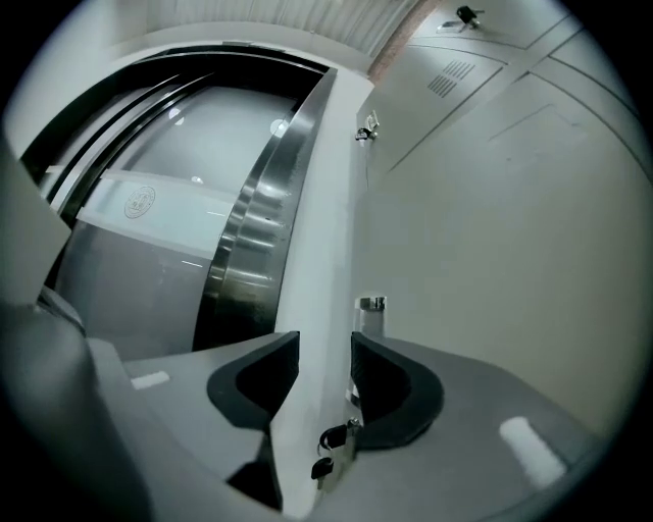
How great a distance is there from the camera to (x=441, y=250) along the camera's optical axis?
10.4 centimetres

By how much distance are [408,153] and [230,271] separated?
274 mm

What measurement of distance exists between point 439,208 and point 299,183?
227 millimetres

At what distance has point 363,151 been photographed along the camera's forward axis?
297 mm

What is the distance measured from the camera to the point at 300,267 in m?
0.220

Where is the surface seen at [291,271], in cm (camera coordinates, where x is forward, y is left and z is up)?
(21.2, 4.9, -1.8)

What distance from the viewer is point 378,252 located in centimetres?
17.9

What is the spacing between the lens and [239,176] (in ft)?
1.526

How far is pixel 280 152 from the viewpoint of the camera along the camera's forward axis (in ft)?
0.878

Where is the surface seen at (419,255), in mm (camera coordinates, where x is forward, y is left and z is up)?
(123, -82, 3)

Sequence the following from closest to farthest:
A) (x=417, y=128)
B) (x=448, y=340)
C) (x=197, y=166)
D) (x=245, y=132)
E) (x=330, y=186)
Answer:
(x=448, y=340), (x=417, y=128), (x=330, y=186), (x=197, y=166), (x=245, y=132)

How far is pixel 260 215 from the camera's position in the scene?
0.215 metres

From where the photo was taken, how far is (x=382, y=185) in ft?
0.672

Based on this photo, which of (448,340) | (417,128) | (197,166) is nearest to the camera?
(448,340)

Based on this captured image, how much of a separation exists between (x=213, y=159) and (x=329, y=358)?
0.712 meters

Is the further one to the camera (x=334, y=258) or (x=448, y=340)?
(x=334, y=258)

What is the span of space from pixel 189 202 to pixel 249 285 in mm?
438

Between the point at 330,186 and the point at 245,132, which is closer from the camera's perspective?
the point at 330,186

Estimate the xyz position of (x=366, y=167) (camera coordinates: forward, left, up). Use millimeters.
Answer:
(265, -78, 174)

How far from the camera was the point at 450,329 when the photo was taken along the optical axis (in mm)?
81

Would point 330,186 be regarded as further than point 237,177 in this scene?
No

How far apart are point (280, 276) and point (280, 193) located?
139mm

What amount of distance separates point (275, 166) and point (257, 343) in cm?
28.5
